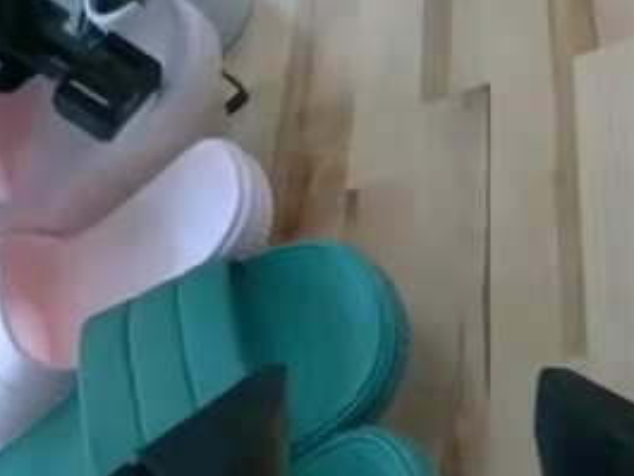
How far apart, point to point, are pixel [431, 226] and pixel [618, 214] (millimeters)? approximately 93 millimetres
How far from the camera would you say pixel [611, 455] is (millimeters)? approximately 80 millimetres
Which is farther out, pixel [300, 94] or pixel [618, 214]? pixel [300, 94]
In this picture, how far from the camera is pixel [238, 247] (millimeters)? approximately 369 millimetres
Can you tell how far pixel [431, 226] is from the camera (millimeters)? approximately 392 millimetres
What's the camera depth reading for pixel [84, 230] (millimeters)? approximately 442 millimetres
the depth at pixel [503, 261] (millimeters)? approximately 359 millimetres
